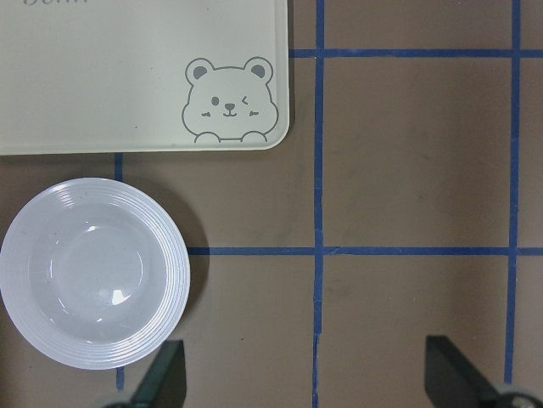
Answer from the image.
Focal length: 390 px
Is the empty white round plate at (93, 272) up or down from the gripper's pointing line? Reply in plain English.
Move down.
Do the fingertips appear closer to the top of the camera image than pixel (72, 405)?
Yes.
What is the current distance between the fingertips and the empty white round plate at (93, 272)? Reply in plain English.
My estimate: 40.0 cm.
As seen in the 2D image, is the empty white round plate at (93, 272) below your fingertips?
No.
